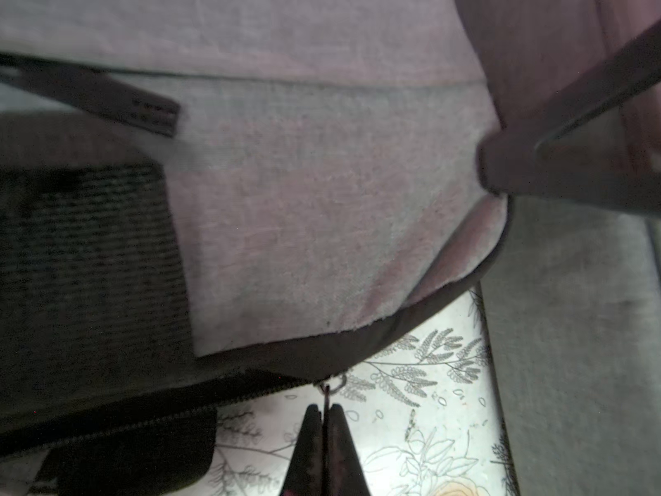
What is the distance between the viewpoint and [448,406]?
0.431 ft

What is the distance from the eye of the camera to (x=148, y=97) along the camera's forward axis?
73 mm

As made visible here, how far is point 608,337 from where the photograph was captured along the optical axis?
9.6 cm

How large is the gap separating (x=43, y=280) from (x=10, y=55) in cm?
5.2

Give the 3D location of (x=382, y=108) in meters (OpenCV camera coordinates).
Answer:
(0.018, -0.045, 0.095)

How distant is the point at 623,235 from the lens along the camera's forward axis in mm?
89

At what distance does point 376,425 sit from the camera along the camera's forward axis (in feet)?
0.40

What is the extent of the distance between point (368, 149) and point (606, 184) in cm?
6.4

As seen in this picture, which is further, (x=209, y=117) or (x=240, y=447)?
(x=240, y=447)

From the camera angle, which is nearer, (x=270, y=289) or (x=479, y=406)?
(x=270, y=289)

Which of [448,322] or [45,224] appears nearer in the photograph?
[45,224]

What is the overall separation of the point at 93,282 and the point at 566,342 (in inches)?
6.16

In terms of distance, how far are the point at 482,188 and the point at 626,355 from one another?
7.1cm

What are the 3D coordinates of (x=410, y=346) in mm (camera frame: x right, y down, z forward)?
(37, 43, 130)

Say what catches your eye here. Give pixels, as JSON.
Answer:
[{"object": "dark mesh pocket", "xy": [68, 278]}]

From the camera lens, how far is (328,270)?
0.09 m

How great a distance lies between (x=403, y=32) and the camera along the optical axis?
0.10 m

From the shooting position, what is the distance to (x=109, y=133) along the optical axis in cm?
7.1
